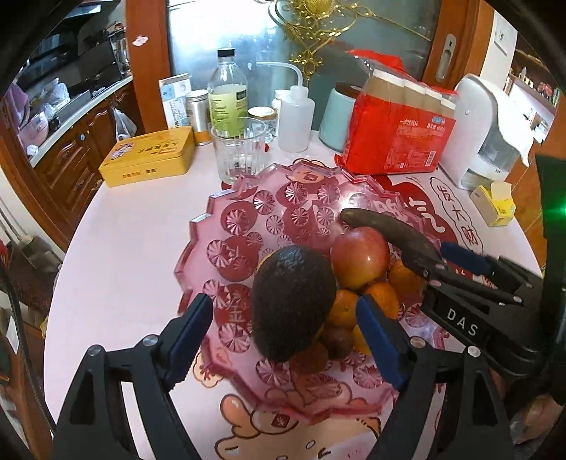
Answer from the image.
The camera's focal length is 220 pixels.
To centre the yellow box at (162, 154) in view, should the wrist camera pan left or right?
(a) right
(b) left
Answer: (b) left
To centre the yellow box at (162, 154), which direction would be productive to pan, right or left?
(a) right
(b) left
Answer: (b) left
When painting this scene from back to front, would the dark avocado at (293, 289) be painted before the red apple?
(a) no
(b) yes
Answer: (a) no
